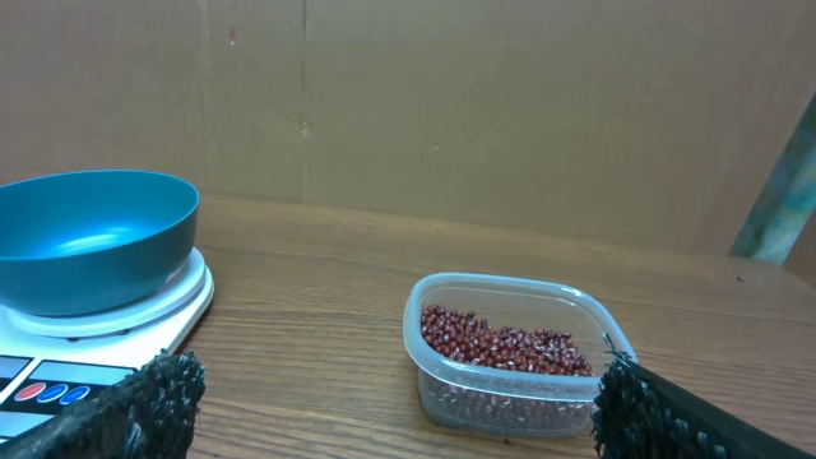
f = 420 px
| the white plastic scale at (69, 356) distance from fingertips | 316 millimetres |
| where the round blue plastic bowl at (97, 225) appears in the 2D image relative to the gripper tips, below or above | above |
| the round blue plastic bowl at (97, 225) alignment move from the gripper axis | 303 millimetres left and 94 millimetres down |
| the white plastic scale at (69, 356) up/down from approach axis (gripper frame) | 134 millimetres down |
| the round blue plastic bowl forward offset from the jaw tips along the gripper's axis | 293 millimetres |
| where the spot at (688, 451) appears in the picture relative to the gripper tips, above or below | below |
